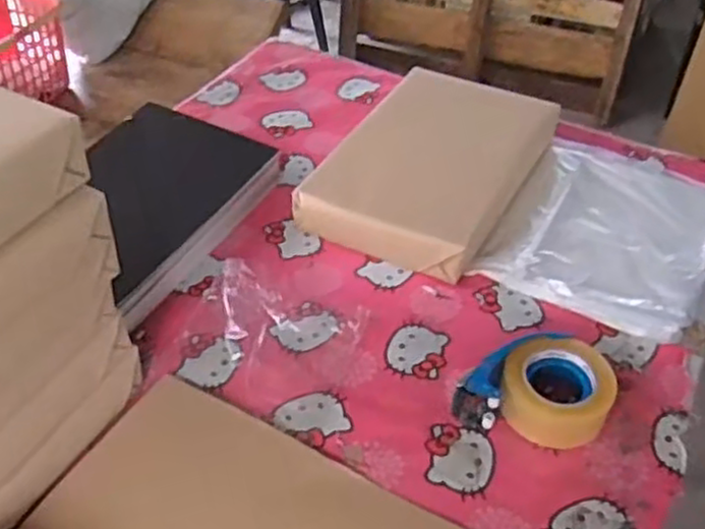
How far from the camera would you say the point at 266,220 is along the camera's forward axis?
1074 mm

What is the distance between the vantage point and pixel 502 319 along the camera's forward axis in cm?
94.9

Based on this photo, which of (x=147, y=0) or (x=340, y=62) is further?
(x=147, y=0)

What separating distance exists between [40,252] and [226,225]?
17.77 inches

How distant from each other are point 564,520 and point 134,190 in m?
0.736

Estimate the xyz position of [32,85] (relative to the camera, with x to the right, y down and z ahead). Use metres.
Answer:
(-0.793, -0.442, 1.836)

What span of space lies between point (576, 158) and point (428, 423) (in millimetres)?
556

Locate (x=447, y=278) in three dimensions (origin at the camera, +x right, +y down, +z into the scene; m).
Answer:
(0.126, 0.018, 0.984)

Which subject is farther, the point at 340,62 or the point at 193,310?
the point at 340,62

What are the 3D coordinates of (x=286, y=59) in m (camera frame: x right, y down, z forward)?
(-0.120, -0.371, 1.342)

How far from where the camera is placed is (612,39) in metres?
2.242

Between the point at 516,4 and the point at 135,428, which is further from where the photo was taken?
the point at 516,4

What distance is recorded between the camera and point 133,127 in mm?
1113

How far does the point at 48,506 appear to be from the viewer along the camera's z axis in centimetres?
77.1

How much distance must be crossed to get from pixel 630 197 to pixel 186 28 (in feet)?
4.478

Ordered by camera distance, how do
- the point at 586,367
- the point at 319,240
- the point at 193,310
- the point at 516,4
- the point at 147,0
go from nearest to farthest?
the point at 586,367, the point at 193,310, the point at 319,240, the point at 147,0, the point at 516,4

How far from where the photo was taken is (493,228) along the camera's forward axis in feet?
3.341

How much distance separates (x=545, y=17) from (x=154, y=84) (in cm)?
124.7

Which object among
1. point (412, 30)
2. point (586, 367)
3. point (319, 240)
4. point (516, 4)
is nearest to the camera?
point (586, 367)

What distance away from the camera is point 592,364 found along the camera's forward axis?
832 mm

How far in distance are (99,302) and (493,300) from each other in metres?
0.492

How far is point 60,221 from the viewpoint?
634mm

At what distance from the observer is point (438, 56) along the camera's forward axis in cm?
260.4
